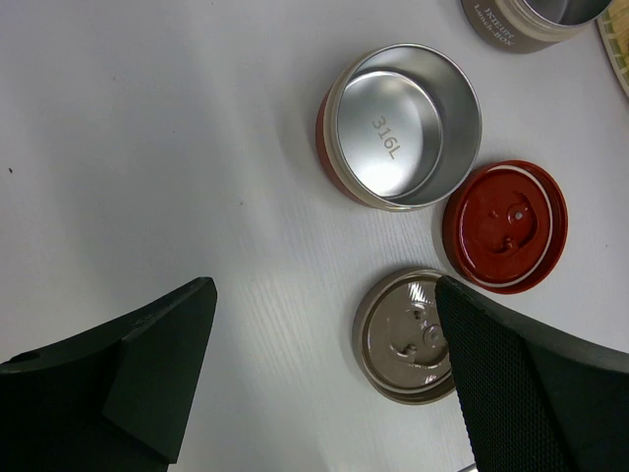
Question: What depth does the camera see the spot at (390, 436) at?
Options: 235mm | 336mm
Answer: 336mm

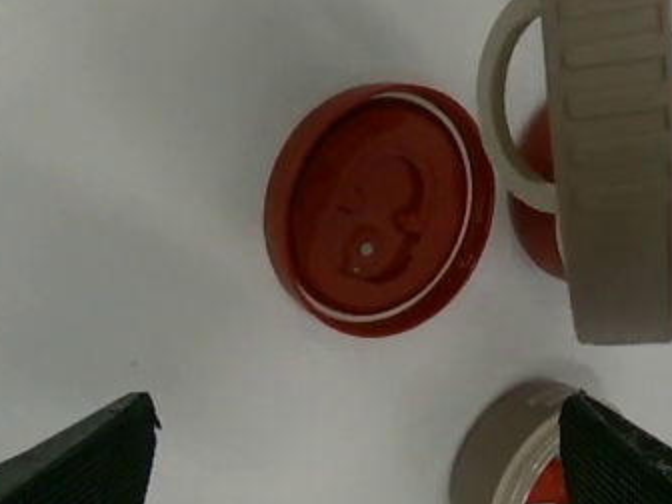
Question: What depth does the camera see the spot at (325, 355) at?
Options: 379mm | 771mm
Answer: 379mm

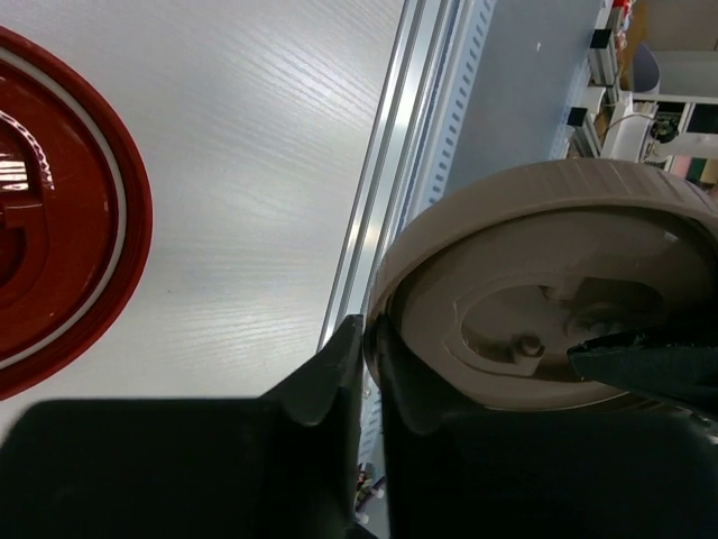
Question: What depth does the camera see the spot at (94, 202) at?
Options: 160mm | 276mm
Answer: 160mm

